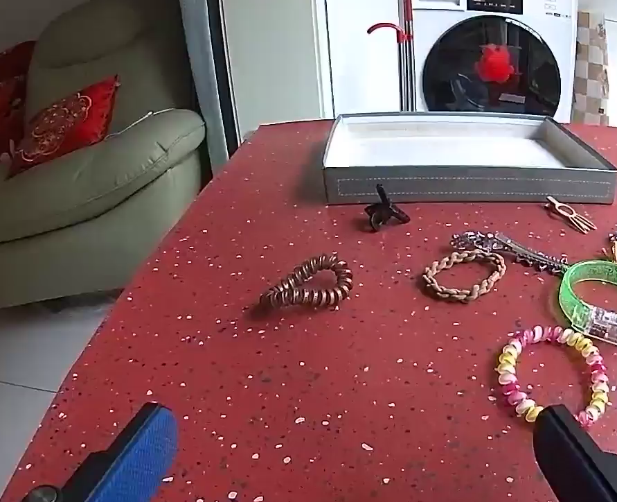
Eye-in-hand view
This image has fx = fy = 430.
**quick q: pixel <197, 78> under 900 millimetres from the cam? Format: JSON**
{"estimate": false}

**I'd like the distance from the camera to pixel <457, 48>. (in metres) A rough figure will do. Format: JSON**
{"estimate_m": 1.25}

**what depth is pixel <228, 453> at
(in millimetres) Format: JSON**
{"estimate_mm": 185}

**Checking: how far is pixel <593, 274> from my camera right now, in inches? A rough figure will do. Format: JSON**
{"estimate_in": 10}

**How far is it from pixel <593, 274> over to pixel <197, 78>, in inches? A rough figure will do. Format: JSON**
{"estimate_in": 47}

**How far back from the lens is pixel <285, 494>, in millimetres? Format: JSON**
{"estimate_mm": 163}

